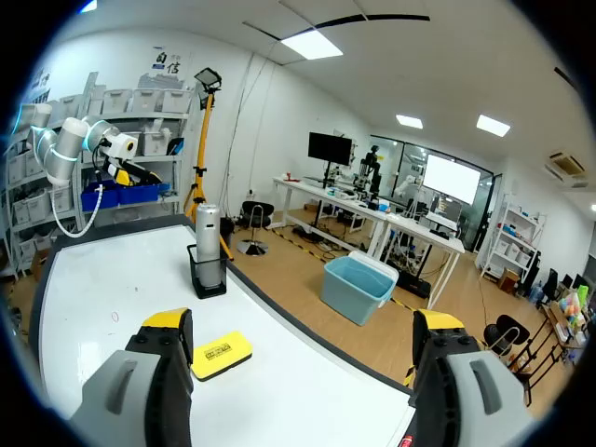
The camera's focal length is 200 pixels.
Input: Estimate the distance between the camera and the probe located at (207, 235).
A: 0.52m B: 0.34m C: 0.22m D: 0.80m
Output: B
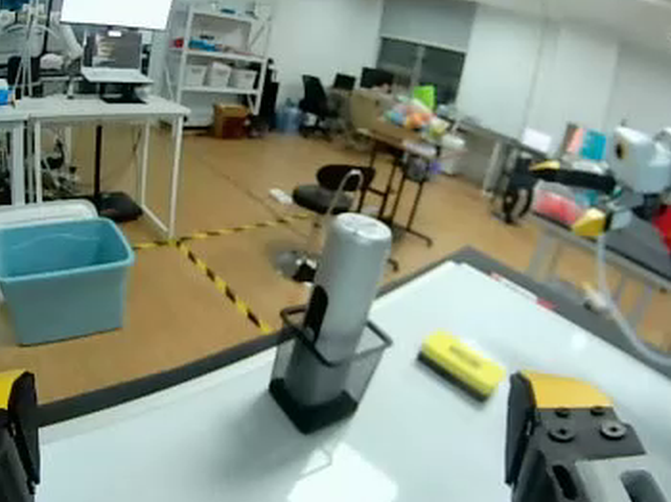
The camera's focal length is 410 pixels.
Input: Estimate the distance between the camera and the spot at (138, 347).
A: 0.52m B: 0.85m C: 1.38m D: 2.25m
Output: C
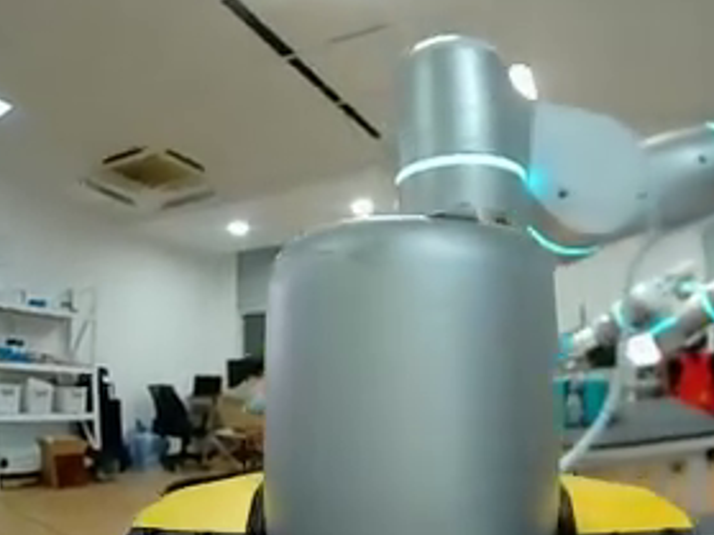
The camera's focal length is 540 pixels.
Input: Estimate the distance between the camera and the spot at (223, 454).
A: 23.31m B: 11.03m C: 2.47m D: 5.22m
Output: D
